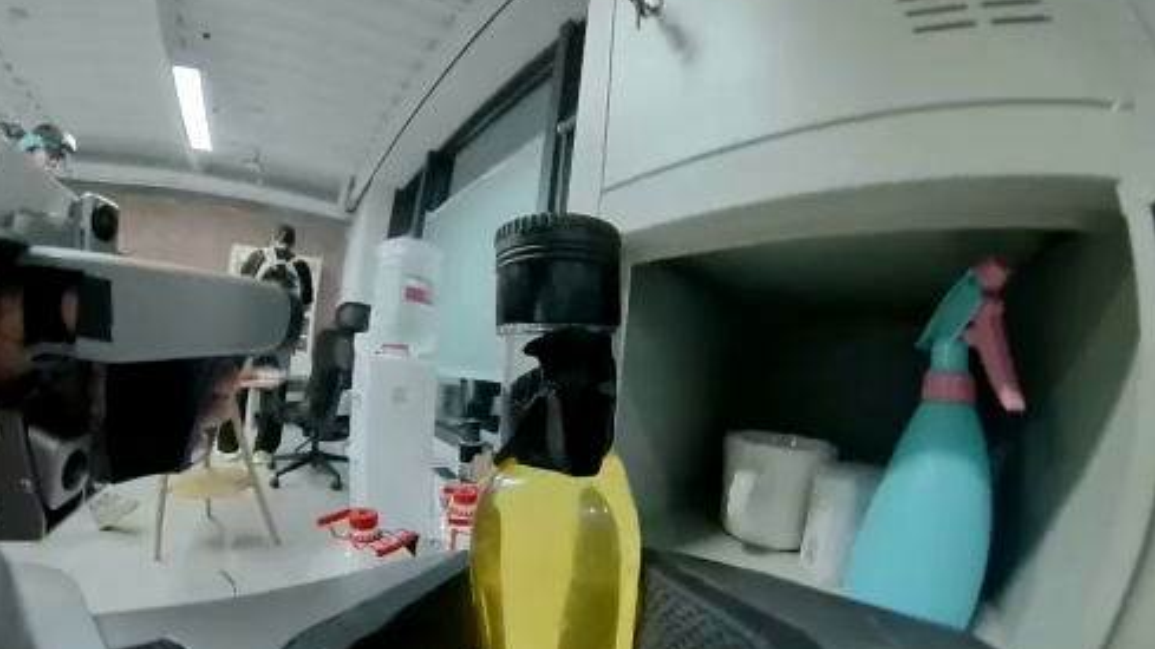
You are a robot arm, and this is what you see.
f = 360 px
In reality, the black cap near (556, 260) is 3cm wide.
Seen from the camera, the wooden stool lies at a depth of 115cm.
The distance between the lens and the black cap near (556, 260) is 8cm.
